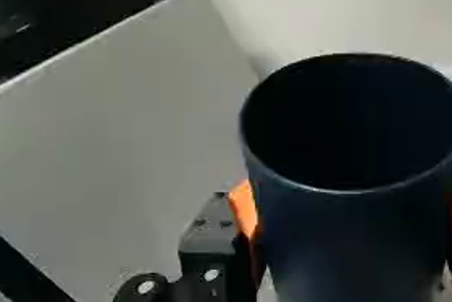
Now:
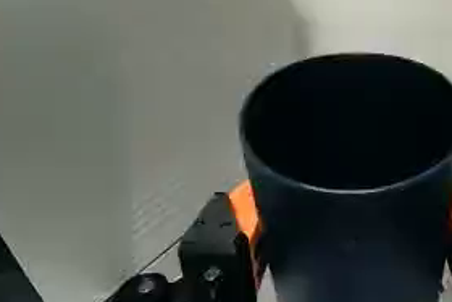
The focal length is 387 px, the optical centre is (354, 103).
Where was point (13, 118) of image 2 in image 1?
[50, 210]
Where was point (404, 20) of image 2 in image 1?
[334, 25]
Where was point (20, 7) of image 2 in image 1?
[26, 130]
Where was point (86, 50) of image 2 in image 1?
[85, 144]
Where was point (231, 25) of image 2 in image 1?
[193, 84]
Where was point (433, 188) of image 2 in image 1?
on the gripper
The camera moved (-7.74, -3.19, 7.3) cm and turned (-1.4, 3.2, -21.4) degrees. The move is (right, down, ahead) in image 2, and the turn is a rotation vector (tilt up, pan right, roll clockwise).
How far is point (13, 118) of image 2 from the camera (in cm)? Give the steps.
Match in image 1: (50, 210)
Lens distortion: too large to triangulate
Estimated depth ≈ 25.3 cm
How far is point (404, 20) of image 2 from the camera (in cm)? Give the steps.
Match in image 1: (334, 25)
Lens distortion: small
Corrected for the turn = (334, 25) rotated by (1.4, -3.2, 21.4) degrees = (344, 9)
Shift in x = 344 − 404 = -60 px
Pixels from centre = 344 − 354 = -10 px
Depth = (focal length × move right − pixels from centre × move ahead) / shift = (387 × (-7.74) − (-10) × 7.3) / (-60) = (-2995.38 − (-73)) / (-60) = -2922.38 / (-60) = 48.7 cm
